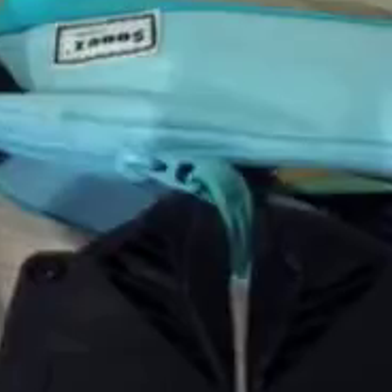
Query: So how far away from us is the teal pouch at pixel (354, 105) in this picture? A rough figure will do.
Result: 21 cm
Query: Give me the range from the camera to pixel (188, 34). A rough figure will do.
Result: 24 cm
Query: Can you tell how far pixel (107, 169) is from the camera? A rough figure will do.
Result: 22 cm
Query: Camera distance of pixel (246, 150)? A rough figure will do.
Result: 21 cm
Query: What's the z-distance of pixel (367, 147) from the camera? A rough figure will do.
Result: 21 cm
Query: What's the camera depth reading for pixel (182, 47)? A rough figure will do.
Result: 23 cm
